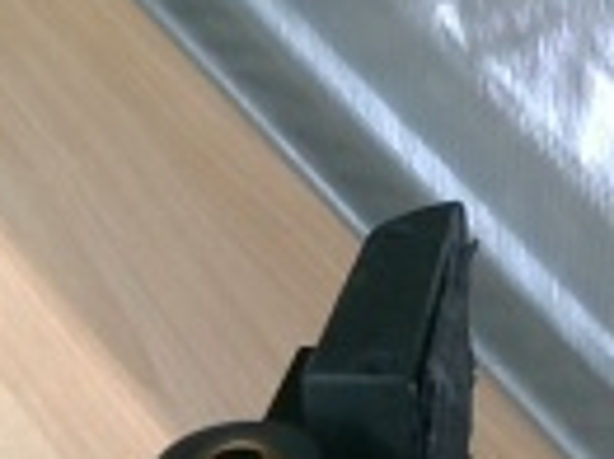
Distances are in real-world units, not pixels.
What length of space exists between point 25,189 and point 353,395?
1.154ft

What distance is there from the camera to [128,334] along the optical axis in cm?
38.5

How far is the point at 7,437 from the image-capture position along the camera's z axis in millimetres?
384

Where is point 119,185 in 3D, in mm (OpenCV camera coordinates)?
(-66, -17, 402)

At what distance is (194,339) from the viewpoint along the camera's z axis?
0.38 m

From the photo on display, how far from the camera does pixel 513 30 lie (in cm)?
19.0

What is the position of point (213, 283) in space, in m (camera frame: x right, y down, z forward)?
(-0.031, 0.019, 0.384)

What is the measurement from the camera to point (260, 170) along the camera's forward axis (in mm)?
392

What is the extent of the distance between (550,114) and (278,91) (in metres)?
0.22

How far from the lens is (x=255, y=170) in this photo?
0.39 metres

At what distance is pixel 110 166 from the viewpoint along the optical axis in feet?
1.33

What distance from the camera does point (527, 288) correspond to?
175mm

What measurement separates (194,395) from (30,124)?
124 millimetres

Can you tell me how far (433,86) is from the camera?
190 mm

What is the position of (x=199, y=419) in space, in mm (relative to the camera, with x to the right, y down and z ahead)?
(-35, 65, 372)
